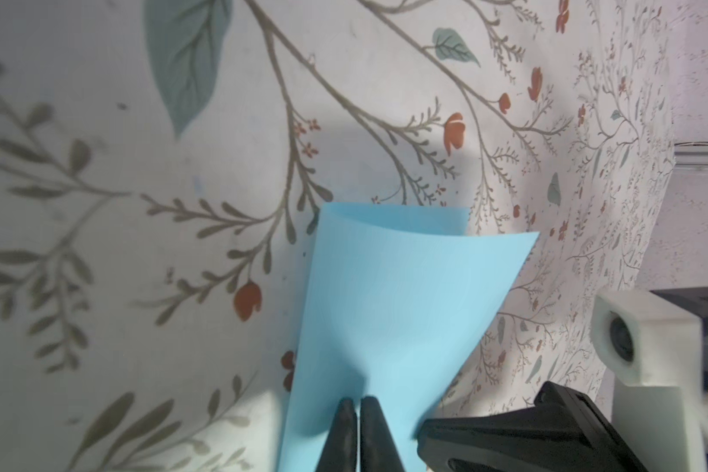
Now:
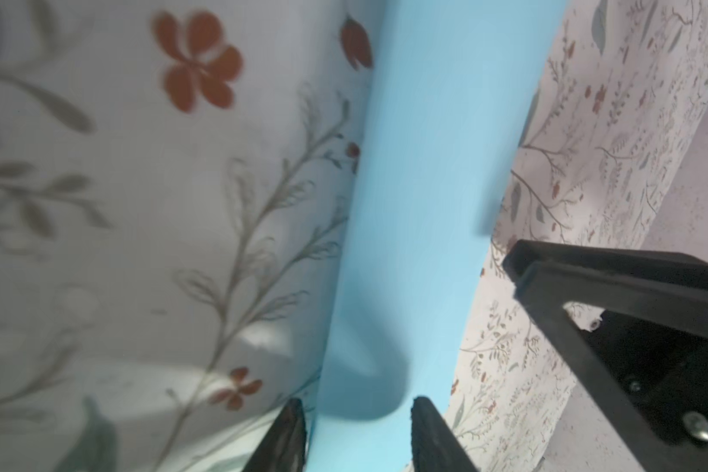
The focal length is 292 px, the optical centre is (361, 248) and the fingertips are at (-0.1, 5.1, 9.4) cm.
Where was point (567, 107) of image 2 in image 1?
[536, 251]
